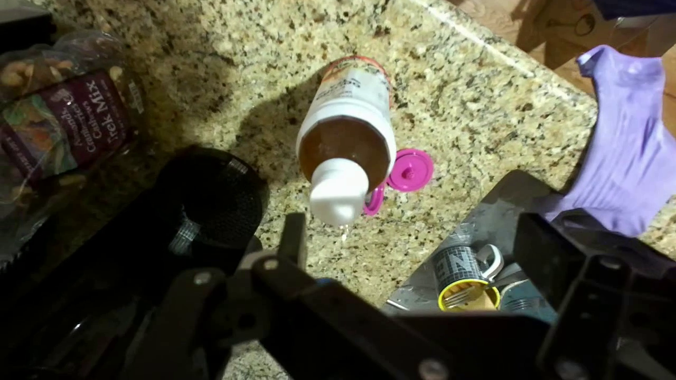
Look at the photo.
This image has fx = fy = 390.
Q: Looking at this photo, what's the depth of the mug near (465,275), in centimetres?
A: 60.9 centimetres.
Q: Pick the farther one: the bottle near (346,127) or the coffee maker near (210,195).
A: The coffee maker.
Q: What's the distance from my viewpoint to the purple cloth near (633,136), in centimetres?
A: 38.0 centimetres.
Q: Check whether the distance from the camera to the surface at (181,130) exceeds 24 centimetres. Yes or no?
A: Yes.
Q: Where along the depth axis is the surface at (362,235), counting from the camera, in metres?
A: 0.476 metres.
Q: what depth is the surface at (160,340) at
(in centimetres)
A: 8.6 centimetres.
